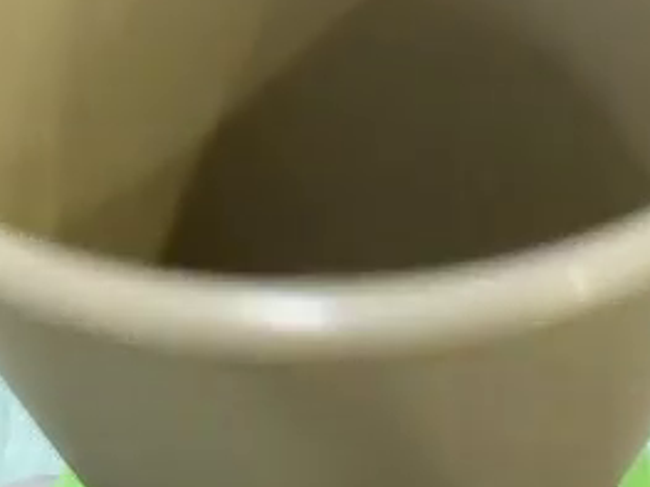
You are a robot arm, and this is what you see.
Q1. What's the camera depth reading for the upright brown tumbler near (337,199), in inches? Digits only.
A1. 5.3

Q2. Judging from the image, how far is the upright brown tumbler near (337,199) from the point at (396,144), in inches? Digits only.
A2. 0.5

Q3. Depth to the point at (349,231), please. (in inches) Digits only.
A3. 5.5

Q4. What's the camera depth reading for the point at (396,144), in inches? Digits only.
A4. 4.9

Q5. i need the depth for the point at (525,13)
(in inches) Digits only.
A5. 4.1

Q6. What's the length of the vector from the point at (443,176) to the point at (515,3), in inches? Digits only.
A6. 1.2

